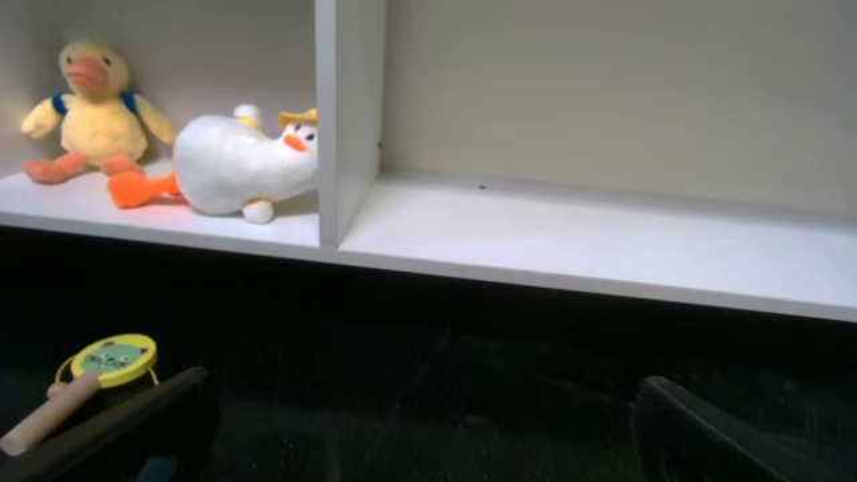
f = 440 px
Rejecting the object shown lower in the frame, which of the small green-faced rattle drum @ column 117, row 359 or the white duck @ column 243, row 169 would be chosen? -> the white duck
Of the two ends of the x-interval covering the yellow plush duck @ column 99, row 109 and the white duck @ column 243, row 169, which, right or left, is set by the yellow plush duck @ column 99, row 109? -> left
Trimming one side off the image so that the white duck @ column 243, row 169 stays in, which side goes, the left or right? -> right
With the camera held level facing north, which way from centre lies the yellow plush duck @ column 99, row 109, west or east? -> west
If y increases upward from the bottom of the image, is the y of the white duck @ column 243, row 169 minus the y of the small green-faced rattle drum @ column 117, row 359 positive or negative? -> positive
